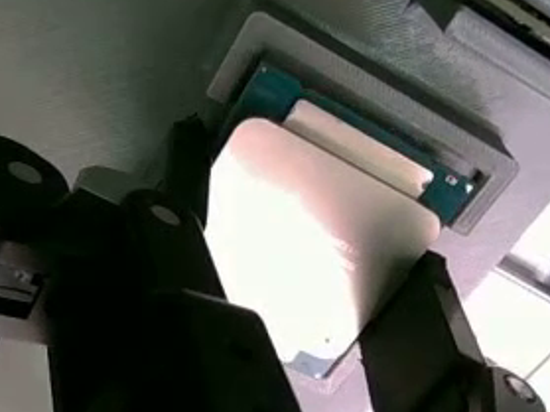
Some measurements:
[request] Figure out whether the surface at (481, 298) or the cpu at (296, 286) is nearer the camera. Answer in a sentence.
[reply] It's the cpu at (296, 286).
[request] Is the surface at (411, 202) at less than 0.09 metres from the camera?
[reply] no
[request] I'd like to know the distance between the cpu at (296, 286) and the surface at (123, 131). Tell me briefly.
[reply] About 0.046 metres apart.
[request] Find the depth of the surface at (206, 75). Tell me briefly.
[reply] About 0.150 metres from the camera.
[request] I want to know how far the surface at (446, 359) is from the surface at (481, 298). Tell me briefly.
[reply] roughly 0.057 metres
